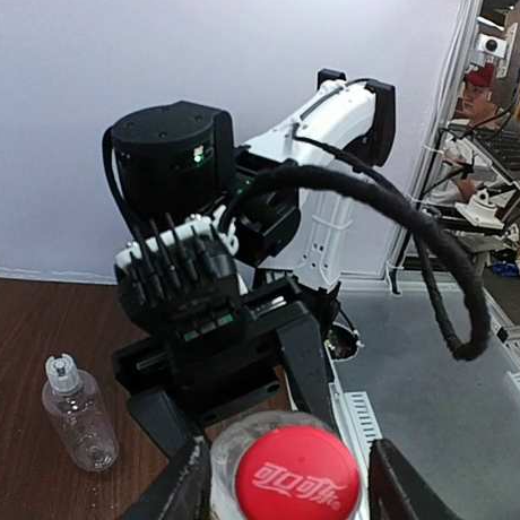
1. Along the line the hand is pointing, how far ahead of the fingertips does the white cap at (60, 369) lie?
Something like 18.5 centimetres.
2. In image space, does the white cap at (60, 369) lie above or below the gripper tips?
In the frame, the white cap at (60, 369) is above the gripper tips.
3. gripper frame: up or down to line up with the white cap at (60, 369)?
It's down.
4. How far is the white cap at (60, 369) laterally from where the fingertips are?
Looks like 22.8 centimetres left.
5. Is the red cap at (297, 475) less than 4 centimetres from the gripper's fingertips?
Yes.
